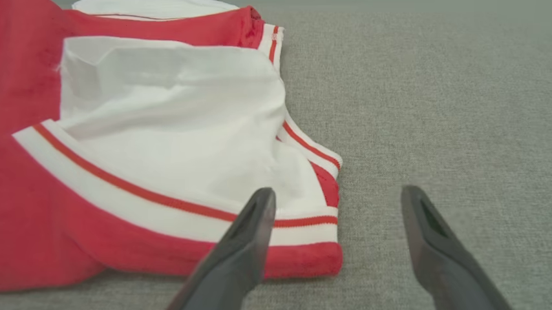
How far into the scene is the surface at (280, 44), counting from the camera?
around 23.7 cm
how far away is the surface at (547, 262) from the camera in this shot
around 12.4 cm
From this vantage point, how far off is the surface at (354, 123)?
around 18.8 cm
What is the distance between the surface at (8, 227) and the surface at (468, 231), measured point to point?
around 19.8 cm
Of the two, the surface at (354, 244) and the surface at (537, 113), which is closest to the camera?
the surface at (354, 244)
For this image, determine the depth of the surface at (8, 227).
around 14.0 cm
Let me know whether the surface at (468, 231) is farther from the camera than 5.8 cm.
yes
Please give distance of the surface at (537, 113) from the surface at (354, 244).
around 16.4 cm
